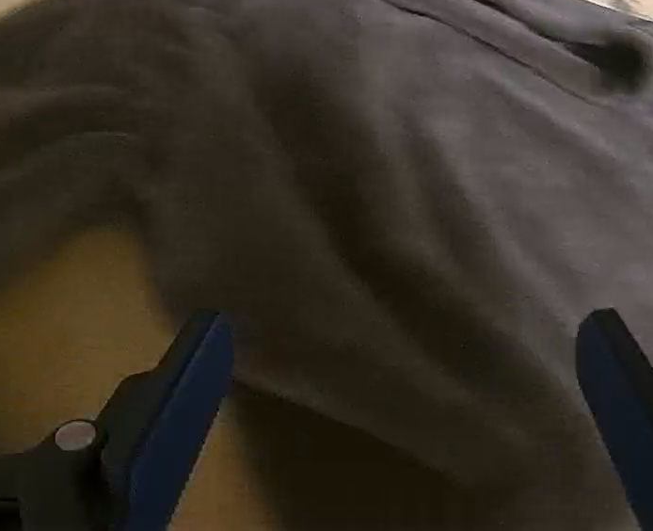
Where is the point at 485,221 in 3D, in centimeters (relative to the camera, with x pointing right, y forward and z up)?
(6.3, 22.4, 1.7)

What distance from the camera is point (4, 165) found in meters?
0.17

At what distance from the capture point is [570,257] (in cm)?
23.0

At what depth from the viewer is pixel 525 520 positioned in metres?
0.16

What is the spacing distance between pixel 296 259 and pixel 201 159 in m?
0.05

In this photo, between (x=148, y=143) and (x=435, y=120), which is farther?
(x=435, y=120)

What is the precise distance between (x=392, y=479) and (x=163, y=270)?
96mm

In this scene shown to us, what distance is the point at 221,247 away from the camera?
0.18 meters

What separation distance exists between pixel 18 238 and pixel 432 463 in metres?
0.15

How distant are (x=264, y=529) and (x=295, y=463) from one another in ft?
0.07

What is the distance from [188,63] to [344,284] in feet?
0.34

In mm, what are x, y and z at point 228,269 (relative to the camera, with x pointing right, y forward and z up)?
(-31, 178, -2)

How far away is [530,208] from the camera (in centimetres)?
23.9

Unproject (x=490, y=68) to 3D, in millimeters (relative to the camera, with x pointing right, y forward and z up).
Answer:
(88, 288, 105)

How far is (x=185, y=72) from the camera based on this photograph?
0.20 meters

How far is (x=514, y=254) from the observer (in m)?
0.22

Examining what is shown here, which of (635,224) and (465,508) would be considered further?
(635,224)

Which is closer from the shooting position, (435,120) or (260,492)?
(260,492)

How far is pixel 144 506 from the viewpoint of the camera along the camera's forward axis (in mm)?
77

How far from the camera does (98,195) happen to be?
18.3 centimetres

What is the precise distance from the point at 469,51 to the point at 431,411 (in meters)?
0.20
